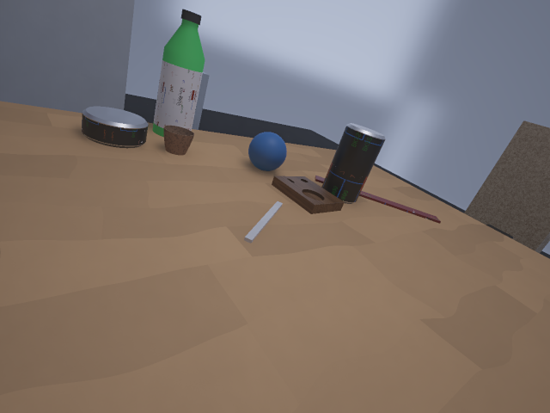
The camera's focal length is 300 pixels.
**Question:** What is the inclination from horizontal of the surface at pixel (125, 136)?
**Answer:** 90°

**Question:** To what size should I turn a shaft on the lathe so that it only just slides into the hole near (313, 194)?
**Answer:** 0.036 m

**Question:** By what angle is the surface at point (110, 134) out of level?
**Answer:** 90°

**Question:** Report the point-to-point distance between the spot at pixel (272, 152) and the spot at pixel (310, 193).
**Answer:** 0.091 m

